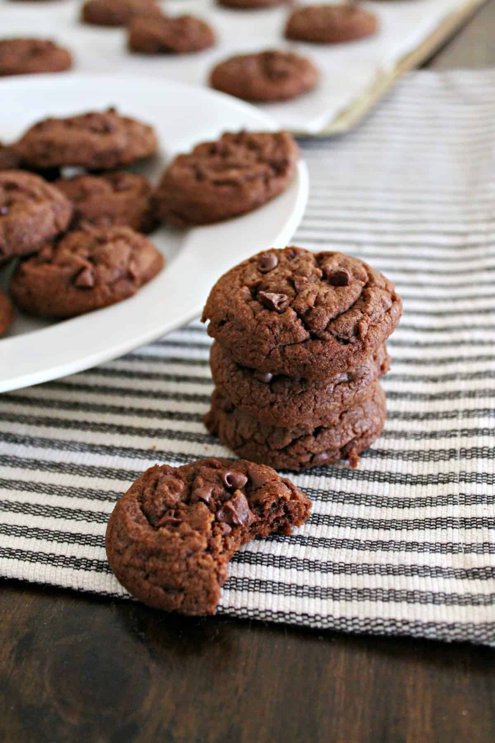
Going straight from pixel (156, 580) to the chocolate cookie at (194, 529) covers 0.02m.
The z-distance from the camera to the bottom cookie in stack at (300, 437) is 0.39m.
Pixel (18, 617) is at a depth of 0.35m.
